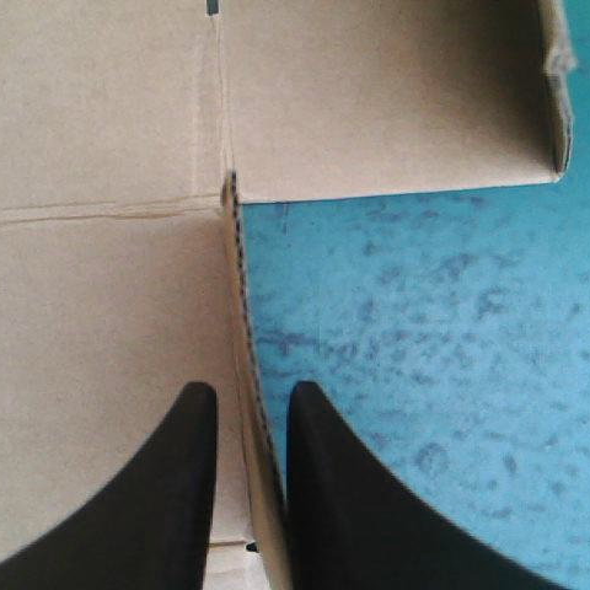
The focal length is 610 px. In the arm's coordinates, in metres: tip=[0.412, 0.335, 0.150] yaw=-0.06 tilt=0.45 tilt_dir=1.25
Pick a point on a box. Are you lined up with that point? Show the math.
Box: pixel (44, 148)
Where the gripper would land: (221, 389)
Gap right in the image ≈ -0.054 m
Gap up in the image ≈ 0.071 m
Image right, in the arm's axes = (cos(yaw), sin(yaw)) = (cos(-0.06), sin(-0.06)) = (0.998, -0.060)
Image up, in the arm's axes = (-sin(yaw), cos(yaw)) = (0.060, 0.998)
Move = gap right × image right + gap up × image up = -0.054 × (0.998, -0.060) + 0.071 × (0.060, 0.998) = (-0.050, 0.074) m
Target = tip + move = (0.412, 0.335) + (-0.050, 0.074) = (0.362, 0.409) m
Distance to move = √((-0.050)² + 0.074²) = 0.089 m
Lined up (within 0.02 m)? 0.089 ≥ 0.02, so no
